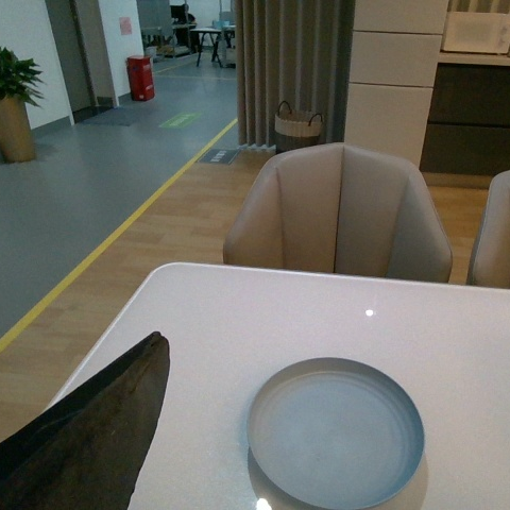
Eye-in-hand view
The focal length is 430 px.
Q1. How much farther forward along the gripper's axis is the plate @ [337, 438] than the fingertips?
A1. approximately 24 cm

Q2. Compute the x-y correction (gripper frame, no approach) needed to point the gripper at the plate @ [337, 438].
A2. right 3 cm, then down 35 cm

